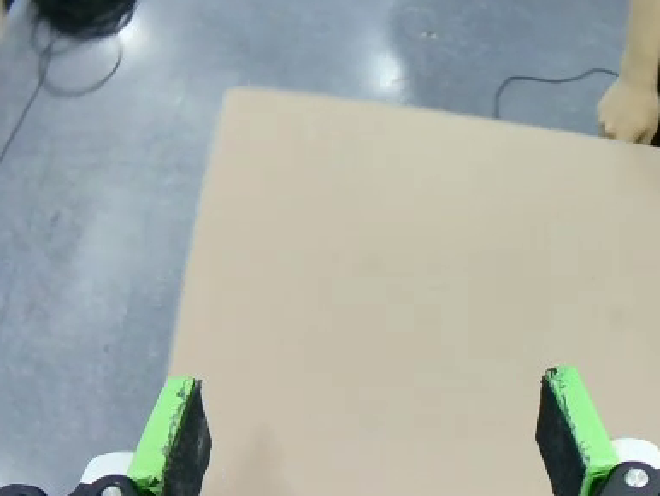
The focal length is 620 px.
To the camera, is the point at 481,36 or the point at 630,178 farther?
the point at 481,36

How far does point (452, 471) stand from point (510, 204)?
21.8cm

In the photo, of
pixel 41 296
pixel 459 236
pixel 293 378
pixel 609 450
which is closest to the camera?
pixel 609 450

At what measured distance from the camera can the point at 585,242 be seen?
18.72 inches

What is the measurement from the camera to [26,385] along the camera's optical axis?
1.287 meters

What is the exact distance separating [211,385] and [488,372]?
0.623 ft

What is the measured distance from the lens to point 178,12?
1759 millimetres

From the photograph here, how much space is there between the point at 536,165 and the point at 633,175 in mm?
100

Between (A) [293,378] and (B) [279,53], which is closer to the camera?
(A) [293,378]

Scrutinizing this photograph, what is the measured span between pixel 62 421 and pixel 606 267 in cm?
120.1

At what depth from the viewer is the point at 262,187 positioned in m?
0.472

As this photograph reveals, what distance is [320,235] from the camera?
18.00 inches

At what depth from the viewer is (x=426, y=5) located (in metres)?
1.850

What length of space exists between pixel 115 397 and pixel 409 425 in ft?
3.494

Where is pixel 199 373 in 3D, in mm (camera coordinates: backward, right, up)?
(-403, -88, -84)

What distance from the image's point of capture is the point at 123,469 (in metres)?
0.104

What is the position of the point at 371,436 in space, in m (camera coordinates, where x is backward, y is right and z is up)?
(-0.393, 0.026, -0.124)

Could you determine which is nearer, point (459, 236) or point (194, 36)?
point (459, 236)

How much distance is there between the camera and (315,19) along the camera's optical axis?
177.7 centimetres

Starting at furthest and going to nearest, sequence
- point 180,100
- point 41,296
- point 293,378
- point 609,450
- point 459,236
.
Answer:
point 180,100 → point 41,296 → point 459,236 → point 293,378 → point 609,450

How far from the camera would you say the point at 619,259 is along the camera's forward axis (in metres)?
0.471

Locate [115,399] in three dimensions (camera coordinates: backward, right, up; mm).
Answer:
(-1295, -477, -337)

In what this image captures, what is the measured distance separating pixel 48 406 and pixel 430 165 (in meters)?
1.139
